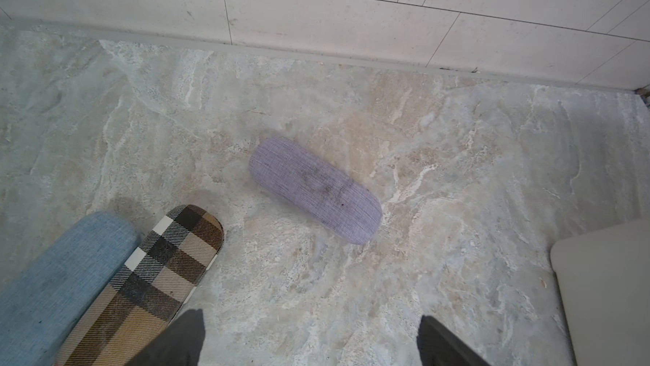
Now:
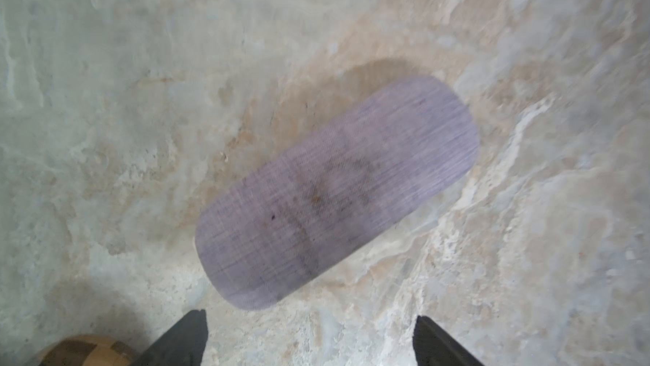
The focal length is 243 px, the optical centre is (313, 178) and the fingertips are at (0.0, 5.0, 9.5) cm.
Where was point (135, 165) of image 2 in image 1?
[237, 144]
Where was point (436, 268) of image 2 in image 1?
[378, 227]
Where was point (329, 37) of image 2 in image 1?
[340, 115]
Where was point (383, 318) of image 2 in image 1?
[348, 246]
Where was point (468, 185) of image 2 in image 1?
[396, 192]
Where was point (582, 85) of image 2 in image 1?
[450, 163]
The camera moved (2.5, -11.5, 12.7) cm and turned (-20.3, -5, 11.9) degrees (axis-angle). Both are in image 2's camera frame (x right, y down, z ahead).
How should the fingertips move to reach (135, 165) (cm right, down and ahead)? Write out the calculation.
In image 1: (237, 144)
Lens distortion: small
Without the rotation = (237, 144) rotated by (20.3, 5, -11.9) degrees = (238, 67)
Shift in x = 238 - 135 = 103 px
Pixels from centre = 238 - 313 = -75 px
Depth = (focal length * move right - pixels from centre * move ahead) / shift = (243 * 2.5 - (-75) * 12.7) / 103 = (607.5 - (-952.5)) / 103 = 1560 / 103 = 15.1 cm
Right of the camera = (x - centre x) * depth / focal length = (135 - 313) * 15.1 / 243 = -11.1 cm
Down from the camera = (y - centre y) * depth / focal length = (165 - 178) * 15.1 / 243 = -0.8 cm
From the fingertips = (right, down, depth) - fingertips = (-11.1, -0.8, 15.1) - (0.0, 5.0, 9.5) = (-11.1, -5.8, 5.6) cm
Would the fingertips close on that exact spot? no
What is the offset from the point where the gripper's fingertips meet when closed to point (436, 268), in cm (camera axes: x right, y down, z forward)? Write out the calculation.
In image 1: (378, 227)
Lens distortion: small
Without the rotation = (378, 227) rotated by (20.3, 5, -11.9) degrees = (401, 123)
Shift in y = 123 - 268 = -145 px
Pixels from centre = 123 - 178 = -55 px
Depth = (focal length * move down - pixels from centre * move ahead) / shift = (243 * (-11.5) - (-55) * 12.7) / (-145) = (-2794.5 - (-698.5)) / (-145) = -2096 / (-145) = 14.5 cm
Right of the camera ≈ 7.4 cm
Down from the camera ≈ 4.9 cm
From the fingertips = (right, down, depth) - fingertips = (7.4, 4.9, 14.5) - (0.0, 5.0, 9.5) = (7.4, -0.1, 5.0) cm
Would the fingertips close on that exact spot? no
